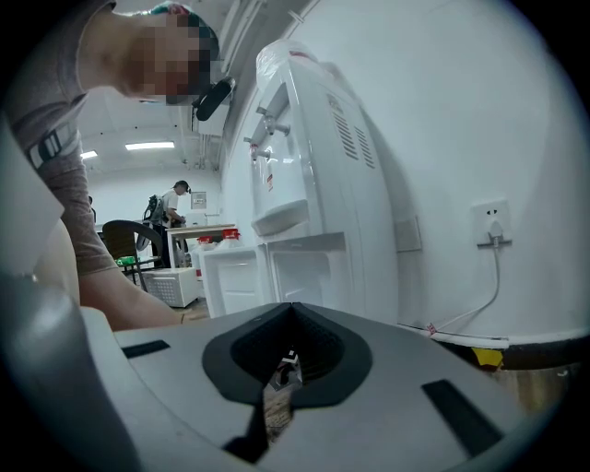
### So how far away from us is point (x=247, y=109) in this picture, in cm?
147.6

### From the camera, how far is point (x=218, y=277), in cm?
51.2

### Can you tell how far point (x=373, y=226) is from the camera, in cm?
26.5

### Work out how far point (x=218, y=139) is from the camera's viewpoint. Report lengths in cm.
293.2

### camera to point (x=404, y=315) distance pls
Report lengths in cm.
30.6

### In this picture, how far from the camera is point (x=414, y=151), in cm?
26.2

